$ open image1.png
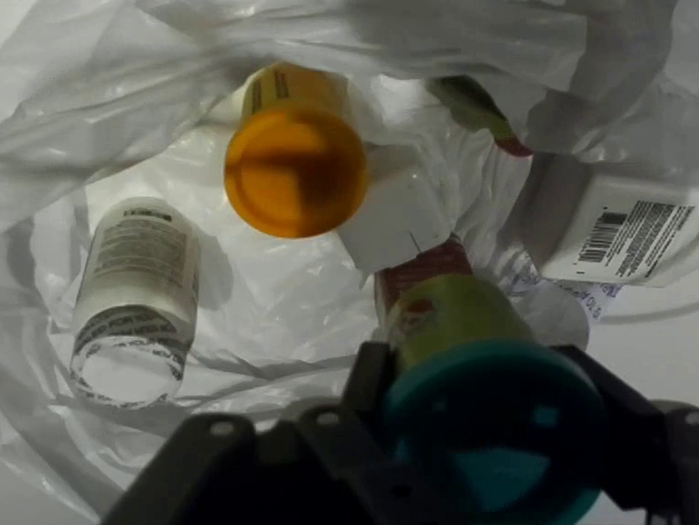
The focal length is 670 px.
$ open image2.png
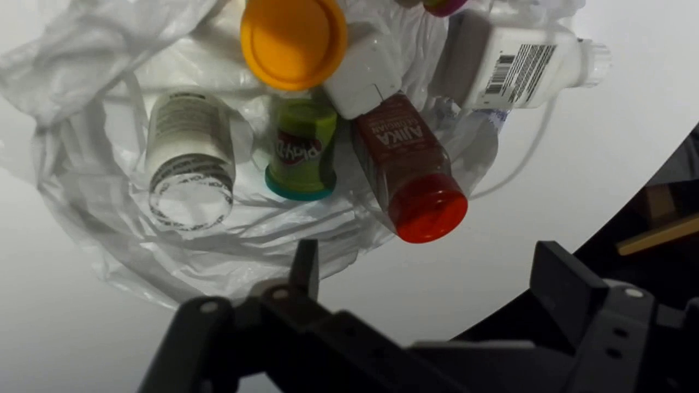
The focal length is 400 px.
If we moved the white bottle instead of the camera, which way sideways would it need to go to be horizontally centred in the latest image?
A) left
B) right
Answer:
A
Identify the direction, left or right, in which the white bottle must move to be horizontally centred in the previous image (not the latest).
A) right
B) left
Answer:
A
